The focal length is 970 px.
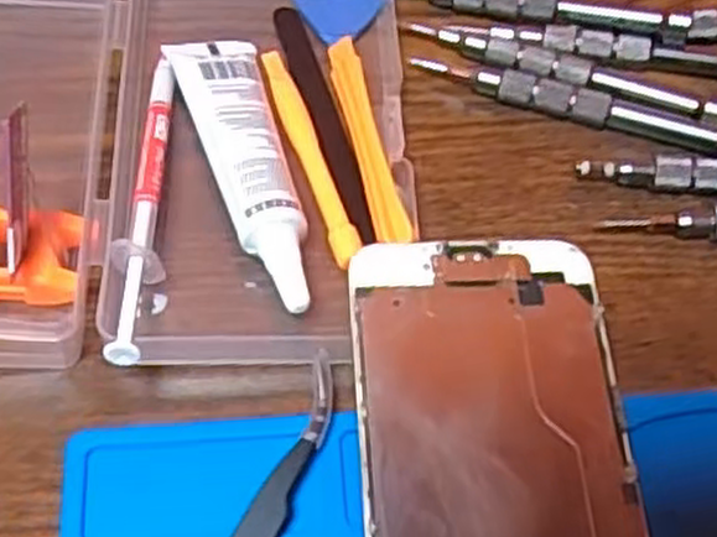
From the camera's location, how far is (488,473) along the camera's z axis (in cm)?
23.0

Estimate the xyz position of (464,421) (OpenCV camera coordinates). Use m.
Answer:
(0.025, 0.037, 0.236)

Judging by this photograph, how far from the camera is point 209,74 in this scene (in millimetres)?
292

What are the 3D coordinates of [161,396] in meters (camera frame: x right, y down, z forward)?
(-0.052, 0.034, 0.253)

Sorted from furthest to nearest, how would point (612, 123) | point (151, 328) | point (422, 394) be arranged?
1. point (612, 123)
2. point (151, 328)
3. point (422, 394)

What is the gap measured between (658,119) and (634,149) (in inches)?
0.43

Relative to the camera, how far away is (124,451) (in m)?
0.243

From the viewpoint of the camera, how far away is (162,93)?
0.294m

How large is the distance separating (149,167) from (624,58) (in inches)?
6.04

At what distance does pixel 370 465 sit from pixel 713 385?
9.6 centimetres

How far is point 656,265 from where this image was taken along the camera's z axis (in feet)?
0.918

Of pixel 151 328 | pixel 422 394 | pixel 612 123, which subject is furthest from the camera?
pixel 612 123

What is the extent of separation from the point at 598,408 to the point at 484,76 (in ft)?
0.383

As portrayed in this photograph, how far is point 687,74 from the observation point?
12.34 inches

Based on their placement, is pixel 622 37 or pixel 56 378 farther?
pixel 622 37

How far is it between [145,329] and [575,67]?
155 mm

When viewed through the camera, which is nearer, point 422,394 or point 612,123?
point 422,394

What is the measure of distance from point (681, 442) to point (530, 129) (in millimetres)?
107

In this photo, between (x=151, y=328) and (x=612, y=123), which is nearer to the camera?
(x=151, y=328)

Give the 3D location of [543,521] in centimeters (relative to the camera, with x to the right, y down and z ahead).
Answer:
(4.2, 5.8, 22.5)

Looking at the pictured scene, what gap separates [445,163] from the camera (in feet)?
0.975

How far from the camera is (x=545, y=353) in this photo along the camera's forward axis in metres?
0.247

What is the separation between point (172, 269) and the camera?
27.5 centimetres
